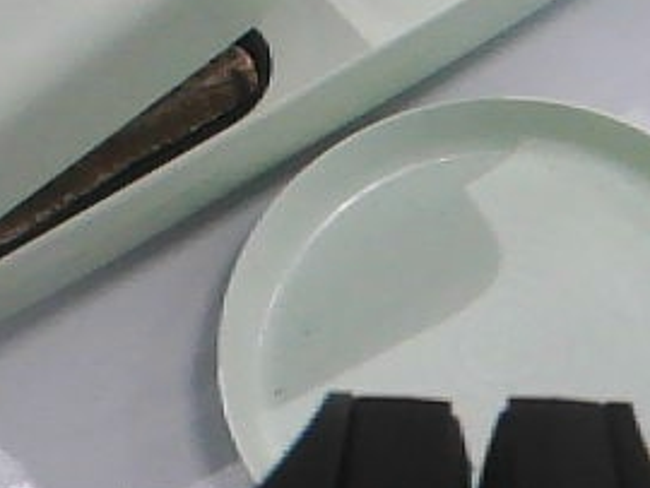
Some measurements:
I want to know how far the spot at (441, 46) is from the camera.
A. 414 mm
B. 662 mm
C. 1057 mm
A
I want to know how far the spot at (335, 272) is from the camera.
A. 411 mm
B. 196 mm
C. 284 mm
A
I want to know how far the spot at (396, 417) is from the camera.
A. 230 mm
B. 110 mm
C. 25 mm
D. 53 mm
B
I want to know how far the spot at (448, 133) is from the camera.
A. 426 mm
B. 1431 mm
C. 780 mm
A
I want to know how far the spot at (237, 433) is from the camera.
A. 367 mm
B. 258 mm
A
I want to know how far the spot at (629, 176) is from the camera.
A. 629 mm
B. 271 mm
C. 413 mm
C
